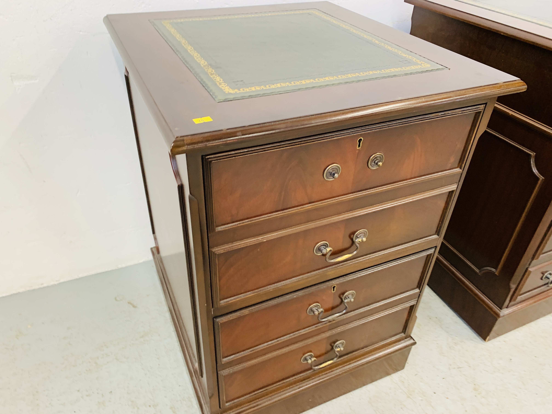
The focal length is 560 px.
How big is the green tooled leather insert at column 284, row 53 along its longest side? 460 mm.
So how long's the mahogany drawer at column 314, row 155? 403 mm.
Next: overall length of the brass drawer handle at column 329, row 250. 92 mm.
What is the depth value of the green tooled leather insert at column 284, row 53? 947 mm.
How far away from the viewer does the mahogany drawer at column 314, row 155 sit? 827 mm.
